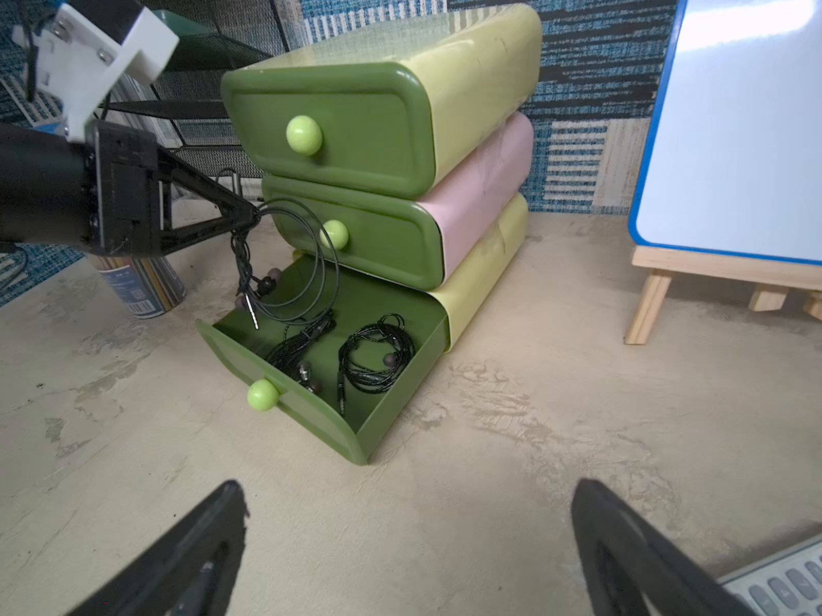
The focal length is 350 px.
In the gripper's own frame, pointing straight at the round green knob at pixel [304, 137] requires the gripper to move up.
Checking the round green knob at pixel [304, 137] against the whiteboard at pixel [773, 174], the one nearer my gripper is the round green knob.
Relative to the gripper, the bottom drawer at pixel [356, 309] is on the left.
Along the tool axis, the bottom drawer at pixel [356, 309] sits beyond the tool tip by 30 cm.
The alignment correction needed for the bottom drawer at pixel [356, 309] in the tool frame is 7 cm to the left and 10 cm down.
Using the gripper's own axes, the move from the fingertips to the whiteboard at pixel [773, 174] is 25 cm to the right, 6 cm up and 19 cm forward.
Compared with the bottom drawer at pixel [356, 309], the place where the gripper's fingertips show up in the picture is lower.
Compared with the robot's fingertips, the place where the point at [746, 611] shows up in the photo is lower.
